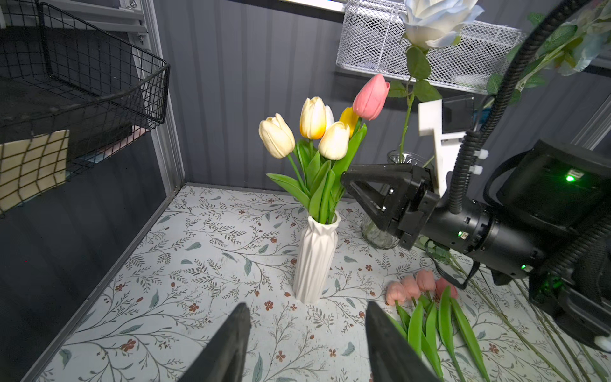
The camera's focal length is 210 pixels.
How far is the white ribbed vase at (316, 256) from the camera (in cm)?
34.6
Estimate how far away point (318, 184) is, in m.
0.279
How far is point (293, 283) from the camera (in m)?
0.404
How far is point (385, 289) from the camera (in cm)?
45.3
